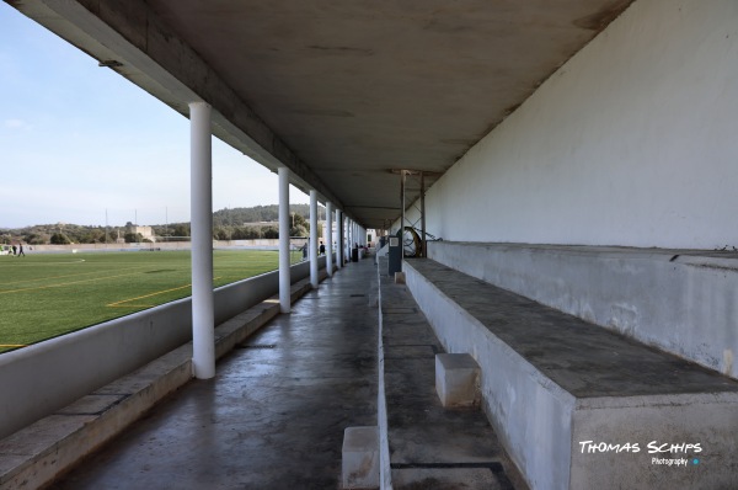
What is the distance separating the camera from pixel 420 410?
3.37m

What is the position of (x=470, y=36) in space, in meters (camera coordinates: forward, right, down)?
(4.74, 1.11, -2.27)

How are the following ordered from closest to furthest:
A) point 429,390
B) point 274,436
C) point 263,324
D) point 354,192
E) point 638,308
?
point 638,308
point 429,390
point 274,436
point 263,324
point 354,192

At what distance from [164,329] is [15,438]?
3160 mm

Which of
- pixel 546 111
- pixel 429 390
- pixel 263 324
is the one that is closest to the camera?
pixel 429 390

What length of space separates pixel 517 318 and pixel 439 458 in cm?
177

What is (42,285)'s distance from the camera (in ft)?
66.0

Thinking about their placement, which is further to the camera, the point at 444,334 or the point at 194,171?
the point at 194,171

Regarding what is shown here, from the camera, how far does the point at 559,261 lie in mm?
4418

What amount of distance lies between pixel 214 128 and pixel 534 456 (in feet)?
25.3

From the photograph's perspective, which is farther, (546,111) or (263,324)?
(263,324)

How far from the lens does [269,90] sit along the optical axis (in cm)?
665

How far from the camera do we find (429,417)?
10.6 ft

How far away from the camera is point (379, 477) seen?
140 inches

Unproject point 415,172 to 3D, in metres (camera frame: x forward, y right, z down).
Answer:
(14.47, 1.54, -2.40)

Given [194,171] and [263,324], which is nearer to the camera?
[194,171]

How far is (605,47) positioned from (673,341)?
10.4 feet

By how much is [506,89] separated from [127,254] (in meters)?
57.6

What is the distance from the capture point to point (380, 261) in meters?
22.3

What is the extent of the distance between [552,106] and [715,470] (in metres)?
4.86

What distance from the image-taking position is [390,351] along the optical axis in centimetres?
526

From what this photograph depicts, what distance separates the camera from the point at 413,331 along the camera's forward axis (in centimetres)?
641

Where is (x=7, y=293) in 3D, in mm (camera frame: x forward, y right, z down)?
(17141, -14243, 1917)
